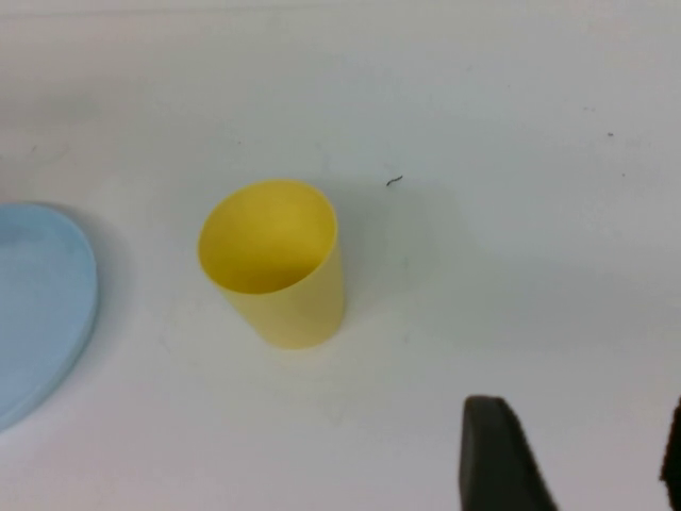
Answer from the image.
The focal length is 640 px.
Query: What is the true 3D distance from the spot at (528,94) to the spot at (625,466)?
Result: 10.5 inches
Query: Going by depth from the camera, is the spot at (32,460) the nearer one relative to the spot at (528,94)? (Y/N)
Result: Y
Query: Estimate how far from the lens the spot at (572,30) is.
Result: 19.3 inches
